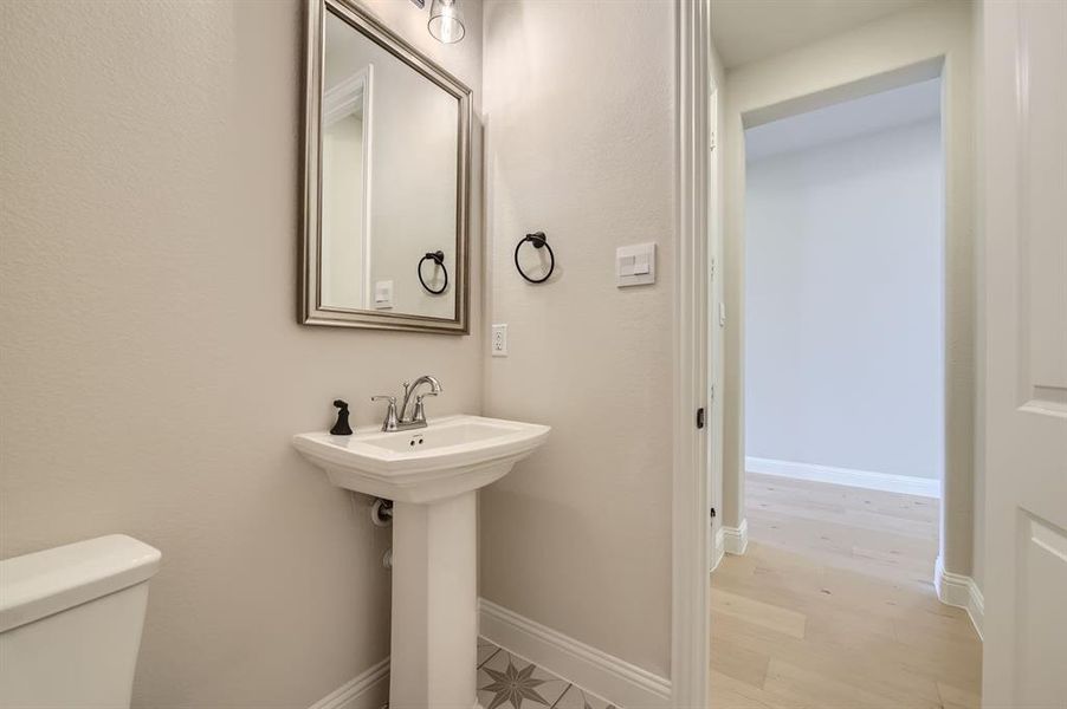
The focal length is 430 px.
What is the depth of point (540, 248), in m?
1.469
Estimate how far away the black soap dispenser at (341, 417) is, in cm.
115.9
